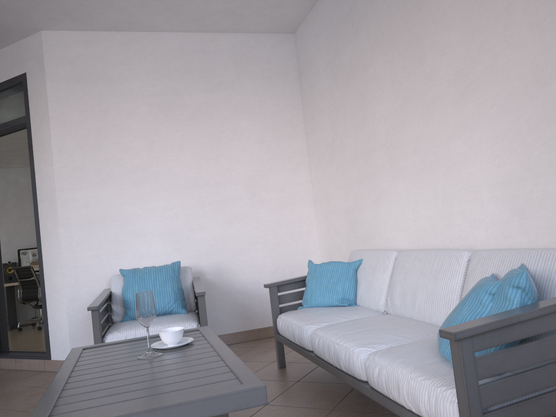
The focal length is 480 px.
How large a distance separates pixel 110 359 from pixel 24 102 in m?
3.00

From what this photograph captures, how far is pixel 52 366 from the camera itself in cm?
408

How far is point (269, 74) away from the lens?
468 centimetres

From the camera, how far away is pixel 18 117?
4.32 metres

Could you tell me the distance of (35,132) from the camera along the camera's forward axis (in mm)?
4167

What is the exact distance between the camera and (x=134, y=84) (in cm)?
430

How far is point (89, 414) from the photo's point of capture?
1446mm

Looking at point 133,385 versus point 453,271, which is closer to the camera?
point 133,385

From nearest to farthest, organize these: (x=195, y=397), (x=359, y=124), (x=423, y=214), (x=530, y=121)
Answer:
(x=195, y=397), (x=530, y=121), (x=423, y=214), (x=359, y=124)

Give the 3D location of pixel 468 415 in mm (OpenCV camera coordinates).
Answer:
(564, 611, 1424)

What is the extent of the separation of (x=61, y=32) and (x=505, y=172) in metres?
3.76

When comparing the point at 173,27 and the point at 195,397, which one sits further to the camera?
the point at 173,27

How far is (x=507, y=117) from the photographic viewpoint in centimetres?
224

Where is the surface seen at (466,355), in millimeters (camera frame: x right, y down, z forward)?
(563, 438, 1438)

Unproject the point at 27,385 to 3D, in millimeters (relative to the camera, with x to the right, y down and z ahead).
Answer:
(-1943, 1370, 3733)

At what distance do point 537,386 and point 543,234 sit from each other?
0.83m

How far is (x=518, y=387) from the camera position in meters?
1.48

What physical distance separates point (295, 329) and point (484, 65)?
1804 millimetres

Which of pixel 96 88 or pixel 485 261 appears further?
pixel 96 88

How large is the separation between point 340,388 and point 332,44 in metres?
2.67

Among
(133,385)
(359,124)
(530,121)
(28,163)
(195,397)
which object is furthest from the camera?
(28,163)

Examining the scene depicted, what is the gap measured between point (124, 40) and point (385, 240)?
2895 mm

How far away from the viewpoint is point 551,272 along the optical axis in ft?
5.92
